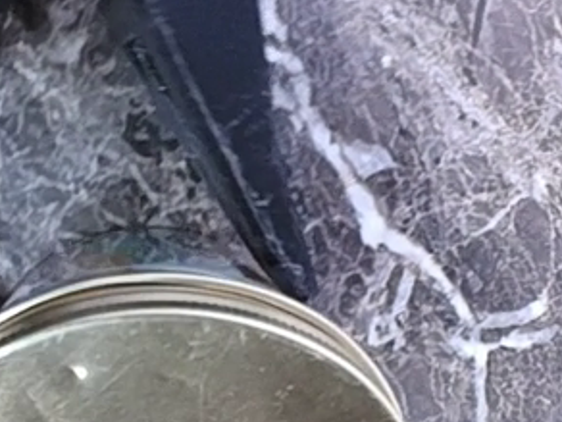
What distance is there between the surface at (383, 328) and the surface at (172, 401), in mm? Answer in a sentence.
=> The direct distance between the surface at (383, 328) and the surface at (172, 401) works out to 92 millimeters.
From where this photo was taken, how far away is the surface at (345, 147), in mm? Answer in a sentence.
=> The camera sees the surface at (345, 147) at a depth of 158 millimeters.
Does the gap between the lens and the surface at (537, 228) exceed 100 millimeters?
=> yep
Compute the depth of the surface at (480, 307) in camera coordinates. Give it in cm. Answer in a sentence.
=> Measured from the camera, the surface at (480, 307) is 17.0 centimeters away.
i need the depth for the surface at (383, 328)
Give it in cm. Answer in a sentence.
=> Along the camera's viewing axis, the surface at (383, 328) is 16.4 centimeters out.
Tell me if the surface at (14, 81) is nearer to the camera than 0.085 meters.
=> nope
